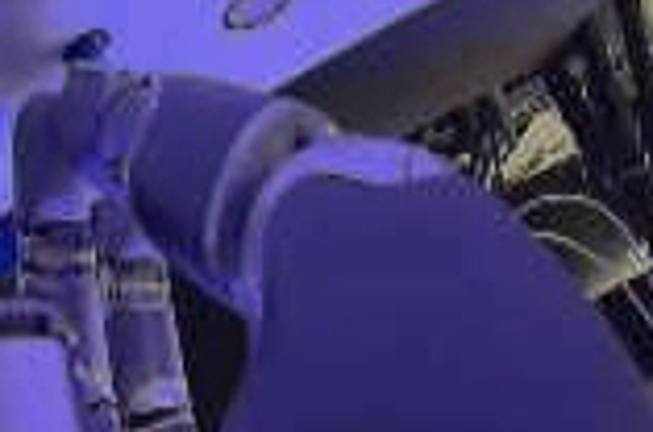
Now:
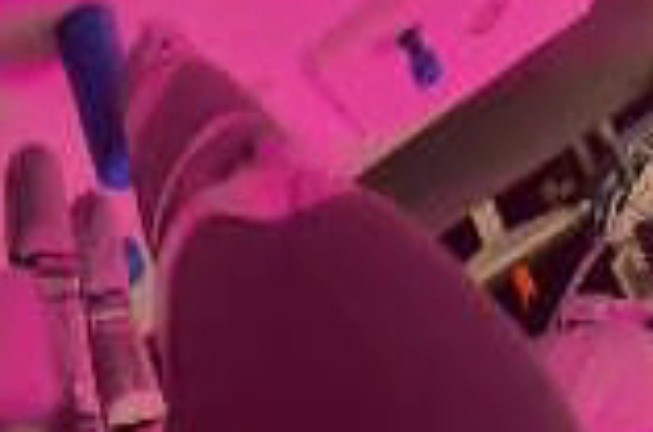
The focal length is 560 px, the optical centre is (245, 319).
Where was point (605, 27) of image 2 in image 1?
[485, 0]
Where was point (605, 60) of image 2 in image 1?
[486, 37]
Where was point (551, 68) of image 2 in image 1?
[407, 48]
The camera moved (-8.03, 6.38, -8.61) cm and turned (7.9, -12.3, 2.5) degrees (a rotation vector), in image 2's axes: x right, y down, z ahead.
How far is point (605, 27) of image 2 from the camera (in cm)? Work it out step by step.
In image 1: (485, 0)
Lens distortion: too large to triangulate
Depth by eye ≈ 34.4 cm
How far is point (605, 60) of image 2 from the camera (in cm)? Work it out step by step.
In image 1: (486, 37)
Lens distortion: too large to triangulate
Depth by eye ≈ 41.3 cm
